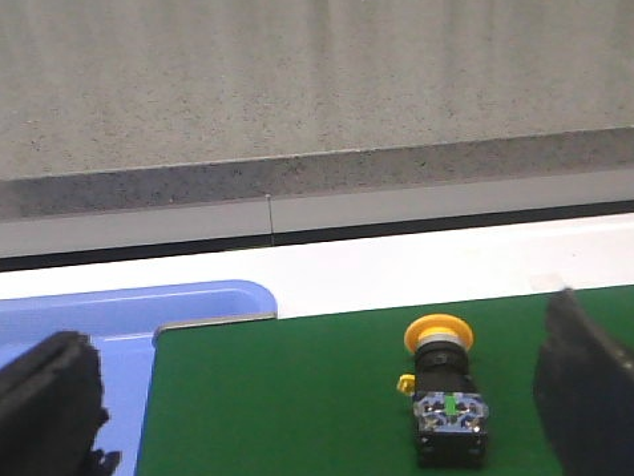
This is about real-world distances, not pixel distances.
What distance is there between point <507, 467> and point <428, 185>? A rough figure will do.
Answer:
It's about 31cm.
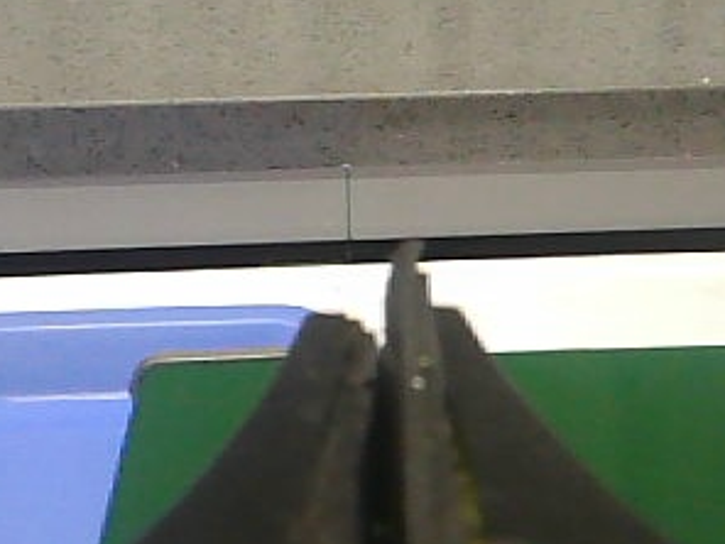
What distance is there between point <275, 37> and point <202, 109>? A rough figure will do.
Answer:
It's about 9cm.
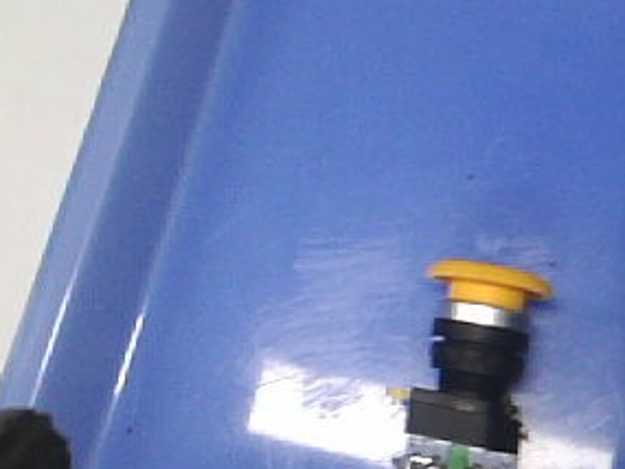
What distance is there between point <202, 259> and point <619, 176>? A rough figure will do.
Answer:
It's about 14cm.
